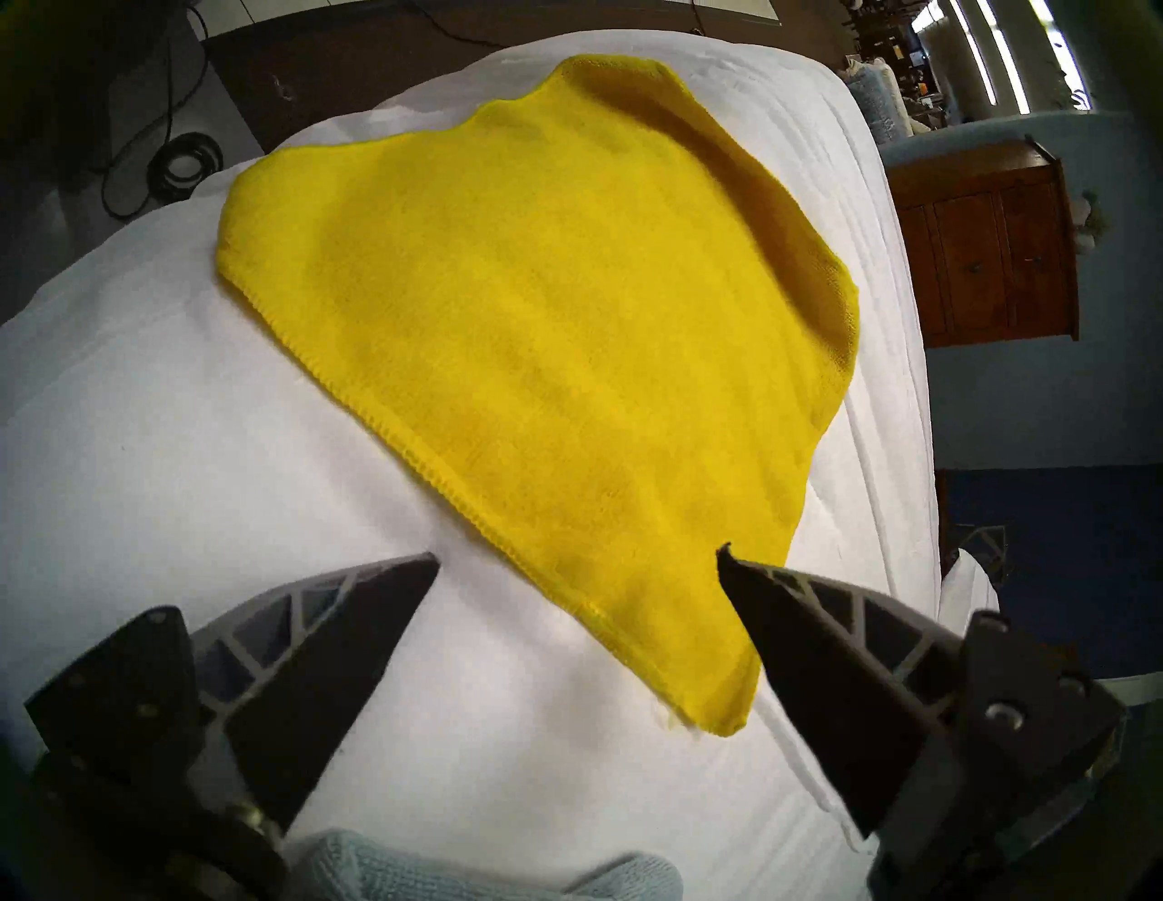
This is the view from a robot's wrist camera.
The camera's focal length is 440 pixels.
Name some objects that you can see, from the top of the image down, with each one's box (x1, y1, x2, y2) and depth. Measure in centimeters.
- yellow cloth: [217, 56, 858, 735]; 14.4 cm
- gray pillow: [845, 65, 911, 144]; 245.5 cm

